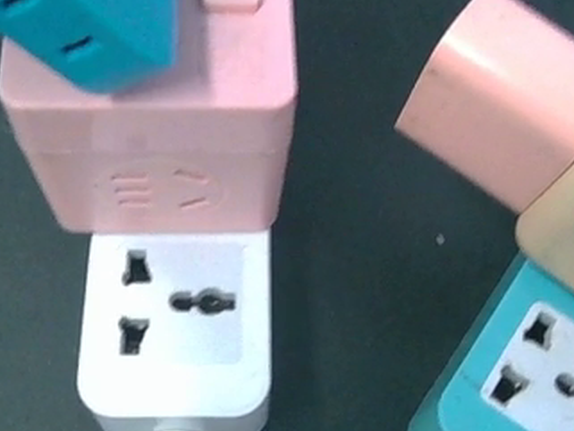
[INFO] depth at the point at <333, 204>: 24 cm
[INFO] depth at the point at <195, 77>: 14 cm
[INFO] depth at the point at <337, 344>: 21 cm
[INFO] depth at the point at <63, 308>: 21 cm
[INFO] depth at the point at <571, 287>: 18 cm
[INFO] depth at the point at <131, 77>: 12 cm
